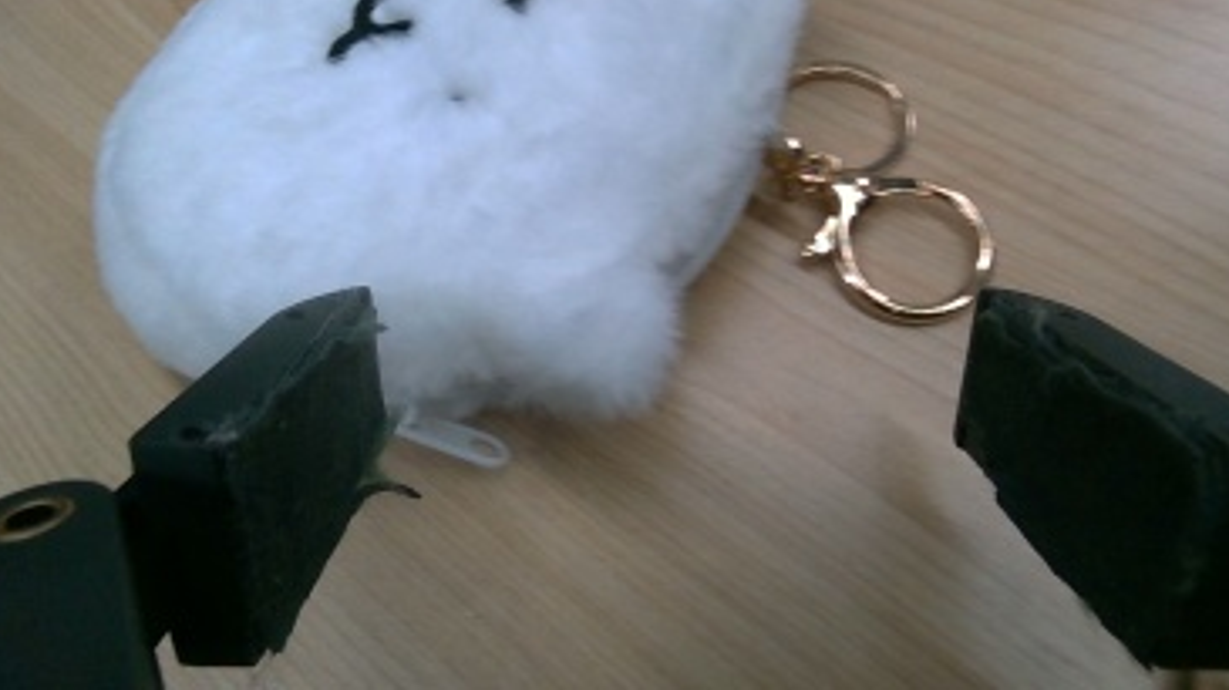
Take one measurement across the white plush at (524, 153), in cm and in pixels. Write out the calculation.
Real size ≈ 12.3 cm
Opposite edges: (99, 153), (759, 153)
Apparent size = 759 − 99 = 660 px
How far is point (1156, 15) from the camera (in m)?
0.149
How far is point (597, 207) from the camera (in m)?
0.110
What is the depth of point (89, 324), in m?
0.154
